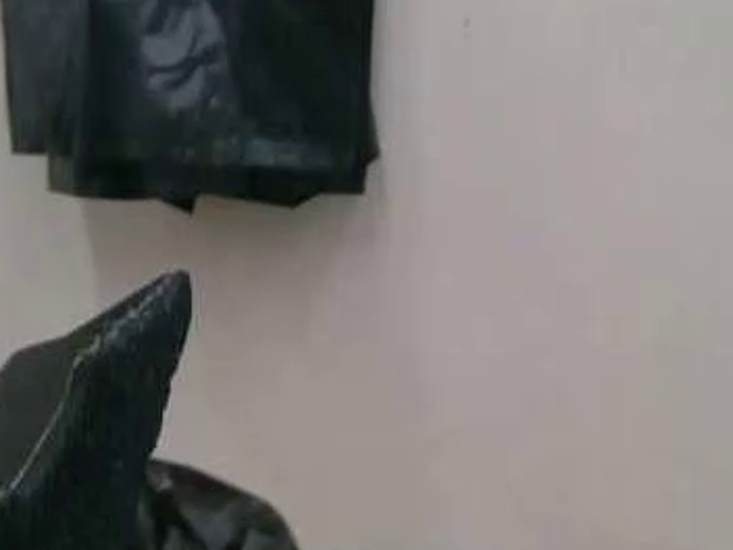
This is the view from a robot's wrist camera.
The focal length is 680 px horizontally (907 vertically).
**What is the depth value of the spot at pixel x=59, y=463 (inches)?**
3.2 inches

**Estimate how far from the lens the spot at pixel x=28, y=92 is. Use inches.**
19.5 inches

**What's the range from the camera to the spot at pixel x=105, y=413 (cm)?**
9.4 centimetres

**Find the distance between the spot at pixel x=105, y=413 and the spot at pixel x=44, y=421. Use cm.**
1.1 centimetres

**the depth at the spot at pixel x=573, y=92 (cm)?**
53.6 centimetres

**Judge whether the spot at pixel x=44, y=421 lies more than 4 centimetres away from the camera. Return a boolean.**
true

